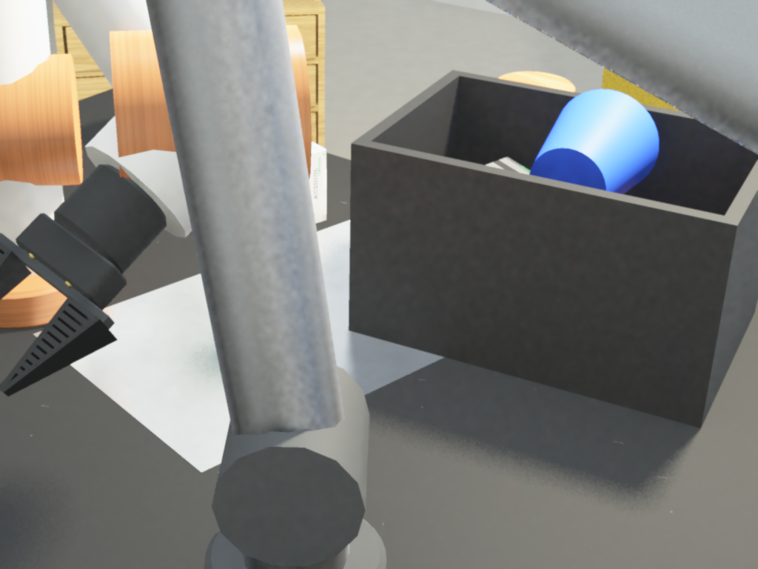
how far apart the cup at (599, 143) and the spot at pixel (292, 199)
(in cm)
Around 41.5 cm.
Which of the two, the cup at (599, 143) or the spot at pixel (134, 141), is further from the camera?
The cup at (599, 143).
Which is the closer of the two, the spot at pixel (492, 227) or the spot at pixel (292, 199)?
The spot at pixel (292, 199).
